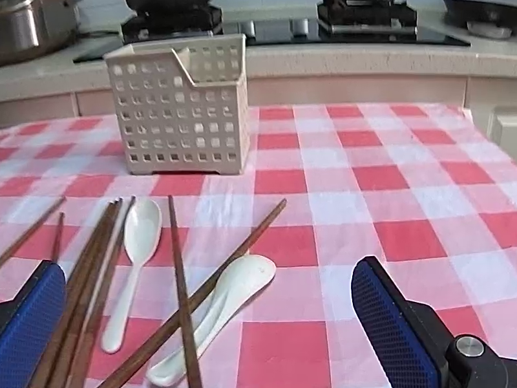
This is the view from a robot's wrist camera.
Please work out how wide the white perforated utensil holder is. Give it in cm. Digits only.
15
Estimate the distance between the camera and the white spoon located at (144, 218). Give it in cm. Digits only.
38
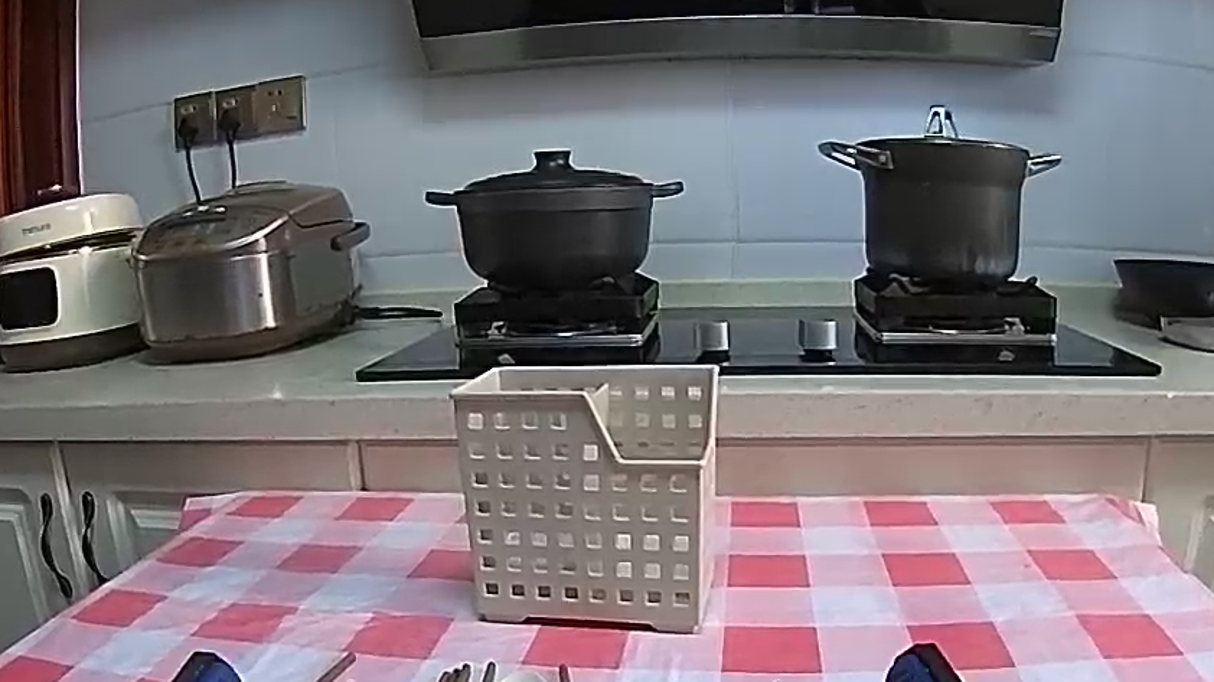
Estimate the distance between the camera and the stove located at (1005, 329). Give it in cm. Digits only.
89
